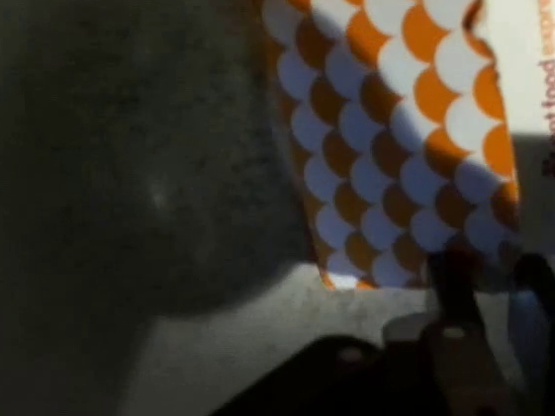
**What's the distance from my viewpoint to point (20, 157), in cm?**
15.5 cm

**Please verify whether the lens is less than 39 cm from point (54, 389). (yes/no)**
yes

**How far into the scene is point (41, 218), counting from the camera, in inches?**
6.3 in

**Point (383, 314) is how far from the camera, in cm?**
18.2 cm

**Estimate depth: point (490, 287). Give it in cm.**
13.9 cm

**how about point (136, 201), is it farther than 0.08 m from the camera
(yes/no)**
yes

